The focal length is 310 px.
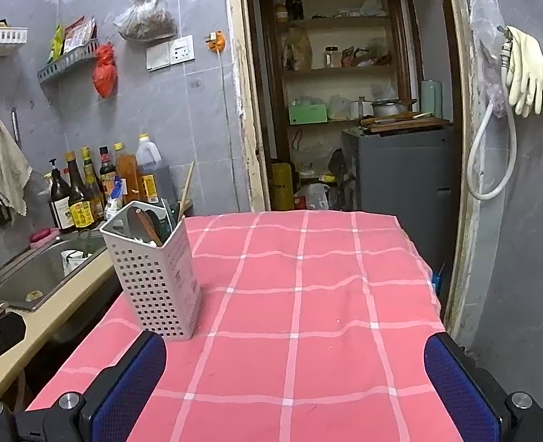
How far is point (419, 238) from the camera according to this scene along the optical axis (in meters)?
1.323

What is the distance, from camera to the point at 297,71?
197.9cm

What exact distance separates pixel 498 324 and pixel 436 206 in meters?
0.610

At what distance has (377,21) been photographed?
1.776 metres

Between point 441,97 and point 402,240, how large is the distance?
125.0 centimetres

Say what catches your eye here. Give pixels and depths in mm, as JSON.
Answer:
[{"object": "cloth", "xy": [300, 349], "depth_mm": 337}, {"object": "doorway", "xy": [351, 97], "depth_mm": 2052}, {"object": "holder", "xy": [154, 273], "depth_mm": 341}]

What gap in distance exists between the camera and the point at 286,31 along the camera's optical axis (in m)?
1.906

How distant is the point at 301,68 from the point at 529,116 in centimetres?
165.5

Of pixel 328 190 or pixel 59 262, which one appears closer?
pixel 59 262

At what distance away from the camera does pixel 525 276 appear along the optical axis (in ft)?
2.223

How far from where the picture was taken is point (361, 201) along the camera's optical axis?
4.278 feet

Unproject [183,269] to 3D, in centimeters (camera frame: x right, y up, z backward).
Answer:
(-11.7, -6.3, -39.4)

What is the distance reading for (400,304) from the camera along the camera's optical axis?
0.379 metres

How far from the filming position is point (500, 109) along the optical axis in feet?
2.096

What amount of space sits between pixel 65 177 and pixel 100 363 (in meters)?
0.880

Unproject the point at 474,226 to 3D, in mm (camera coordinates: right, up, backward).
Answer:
(683, -7, -882)

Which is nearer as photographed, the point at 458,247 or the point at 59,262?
the point at 59,262

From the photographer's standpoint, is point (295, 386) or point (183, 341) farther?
point (183, 341)
